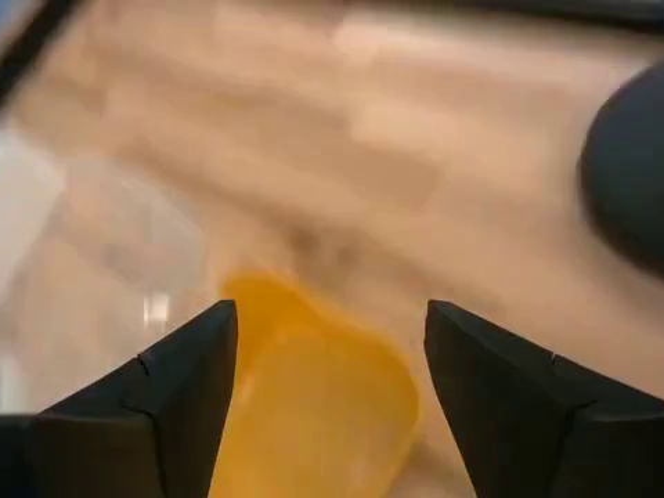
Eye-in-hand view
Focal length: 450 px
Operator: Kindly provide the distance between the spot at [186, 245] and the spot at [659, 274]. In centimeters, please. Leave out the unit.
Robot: 32.9
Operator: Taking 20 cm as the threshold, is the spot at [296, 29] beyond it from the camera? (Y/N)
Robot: Y
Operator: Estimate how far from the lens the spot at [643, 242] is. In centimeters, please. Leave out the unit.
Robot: 26.5
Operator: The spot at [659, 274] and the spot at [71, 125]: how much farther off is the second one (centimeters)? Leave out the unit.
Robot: 22.4
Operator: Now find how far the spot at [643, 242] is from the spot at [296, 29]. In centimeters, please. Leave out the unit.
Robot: 33.8
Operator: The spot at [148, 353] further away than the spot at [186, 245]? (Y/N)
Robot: N
